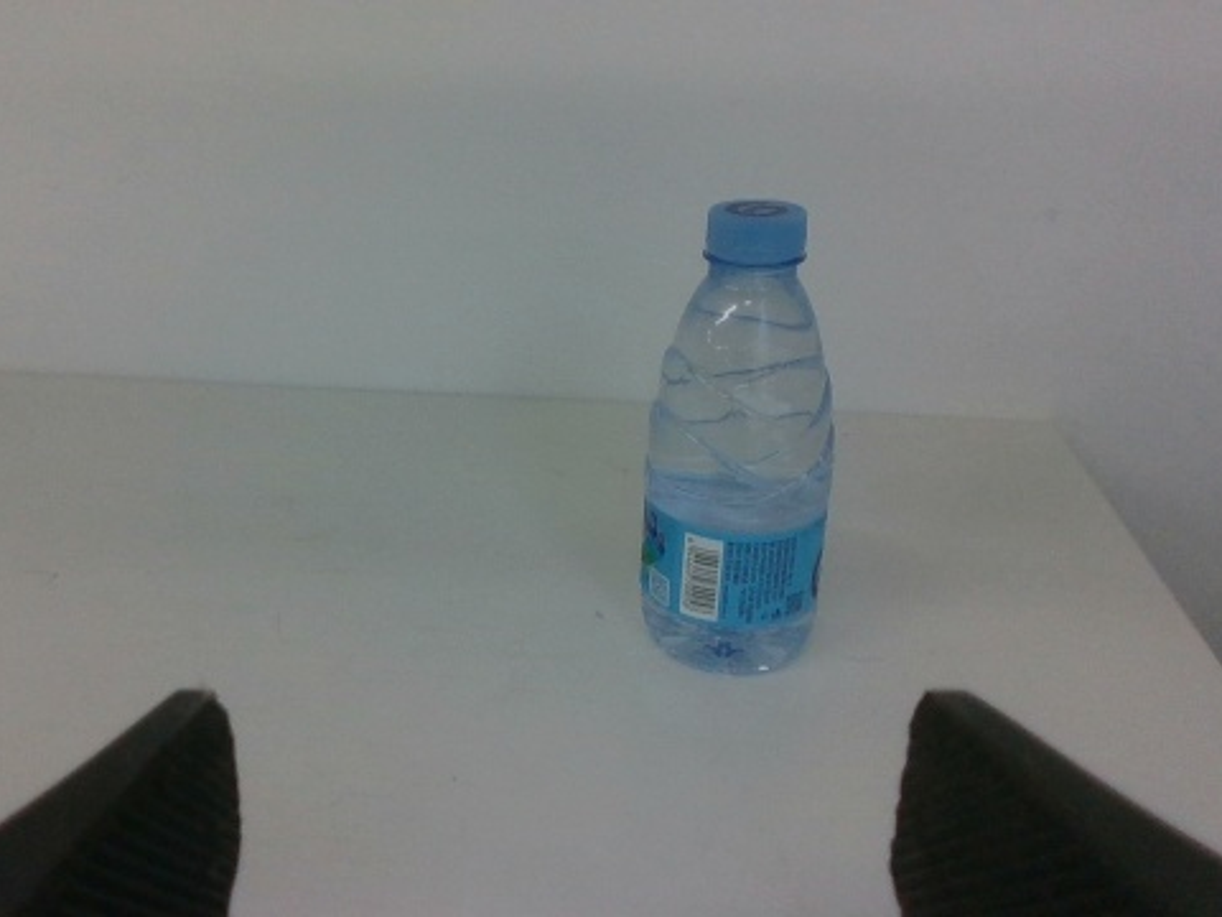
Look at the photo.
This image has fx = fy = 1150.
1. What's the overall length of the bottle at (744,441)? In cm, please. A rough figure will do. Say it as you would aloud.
Sixteen centimetres
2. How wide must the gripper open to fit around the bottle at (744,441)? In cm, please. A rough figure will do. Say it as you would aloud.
Six centimetres
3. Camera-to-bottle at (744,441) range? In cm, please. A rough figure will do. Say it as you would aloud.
Thirty-eight centimetres
